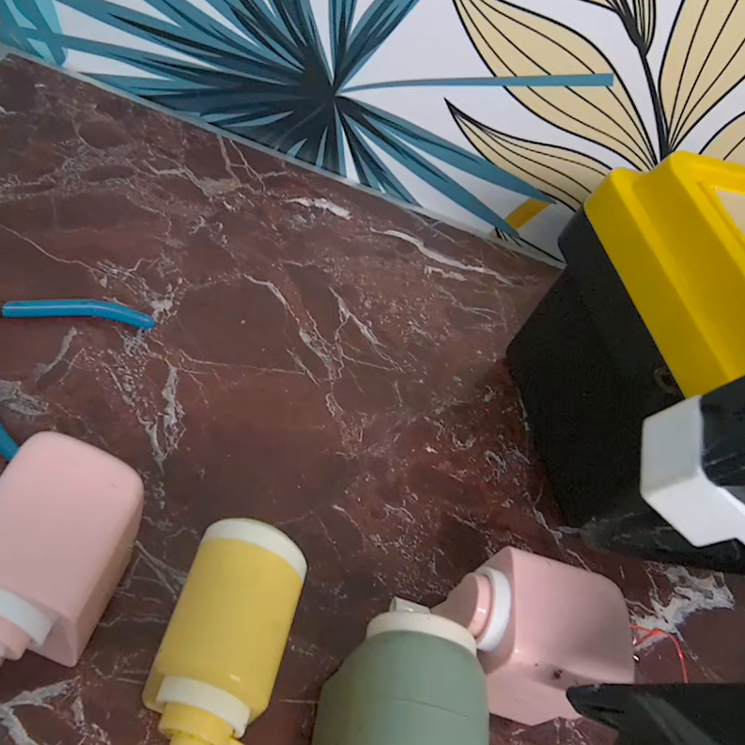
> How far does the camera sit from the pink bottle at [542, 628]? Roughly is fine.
284 mm
